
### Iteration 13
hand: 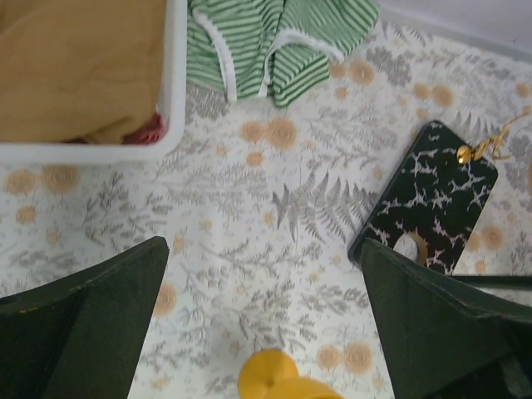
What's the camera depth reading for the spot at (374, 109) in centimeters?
The camera sees the spot at (374, 109) at a depth of 48.9 cm.
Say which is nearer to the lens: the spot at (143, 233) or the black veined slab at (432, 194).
Weighing the spot at (143, 233) against the black veined slab at (432, 194) for camera distance, the nearer is the spot at (143, 233).

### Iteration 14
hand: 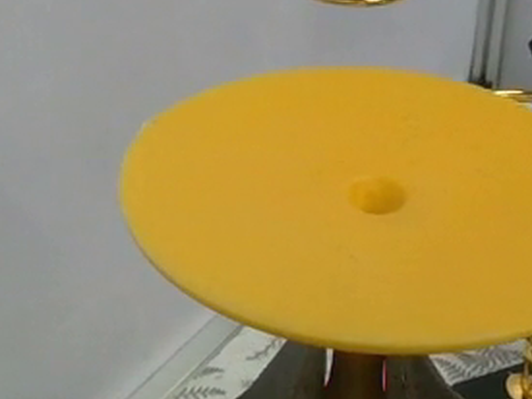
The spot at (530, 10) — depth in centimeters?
The spot at (530, 10) is at a depth of 83.5 cm.
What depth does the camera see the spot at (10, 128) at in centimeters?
The camera's distance to the spot at (10, 128) comes out to 38.7 cm.
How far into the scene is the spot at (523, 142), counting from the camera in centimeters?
Relative to the camera, the spot at (523, 142) sits at a depth of 12.0 cm.

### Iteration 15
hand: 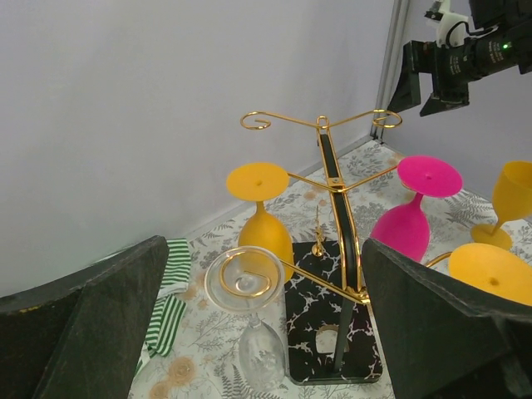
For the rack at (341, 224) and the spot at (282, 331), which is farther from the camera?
Between the rack at (341, 224) and the spot at (282, 331), the object deeper in the scene is the spot at (282, 331).
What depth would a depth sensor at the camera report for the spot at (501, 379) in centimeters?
From the viewpoint of this photo, the spot at (501, 379) is 6.3 cm away.
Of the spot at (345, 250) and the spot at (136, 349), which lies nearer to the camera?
The spot at (345, 250) and the spot at (136, 349) differ in depth, and the closer of them is the spot at (136, 349).
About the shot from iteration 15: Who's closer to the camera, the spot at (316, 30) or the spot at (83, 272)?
Comparing the spot at (316, 30) with the spot at (83, 272), the nearer to the camera is the spot at (83, 272).

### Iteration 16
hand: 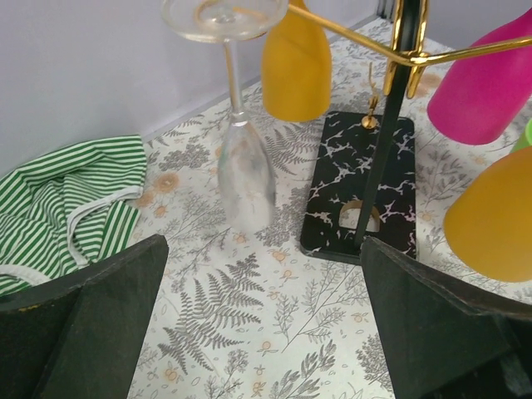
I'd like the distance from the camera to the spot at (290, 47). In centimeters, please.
The depth at the spot at (290, 47) is 31.4 cm.
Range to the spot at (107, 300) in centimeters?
The z-distance from the camera to the spot at (107, 300) is 9.7 cm.
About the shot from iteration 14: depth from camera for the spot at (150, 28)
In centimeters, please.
Measured from the camera, the spot at (150, 28) is 44.2 cm away.
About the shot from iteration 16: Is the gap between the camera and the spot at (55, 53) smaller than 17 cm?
Nope
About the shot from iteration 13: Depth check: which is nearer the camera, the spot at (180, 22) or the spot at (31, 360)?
Between the spot at (180, 22) and the spot at (31, 360), the one that comes first in depth is the spot at (31, 360).
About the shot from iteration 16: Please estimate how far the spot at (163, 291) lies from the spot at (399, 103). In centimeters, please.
Taking depth into account, the spot at (163, 291) and the spot at (399, 103) are 33.9 cm apart.
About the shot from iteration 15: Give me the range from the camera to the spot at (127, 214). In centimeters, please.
The photo places the spot at (127, 214) at a depth of 61.2 cm.
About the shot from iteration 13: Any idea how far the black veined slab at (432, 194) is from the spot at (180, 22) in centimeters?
As the crow flies, the black veined slab at (432, 194) to the spot at (180, 22) is 39.2 cm.
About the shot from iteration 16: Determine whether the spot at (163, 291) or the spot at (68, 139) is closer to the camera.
From the camera's viewpoint, the closer of the spot at (163, 291) and the spot at (68, 139) is the spot at (163, 291).
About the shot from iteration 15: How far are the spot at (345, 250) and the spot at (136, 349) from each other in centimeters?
Straight-line distance, the spot at (345, 250) to the spot at (136, 349): 24.4 cm.
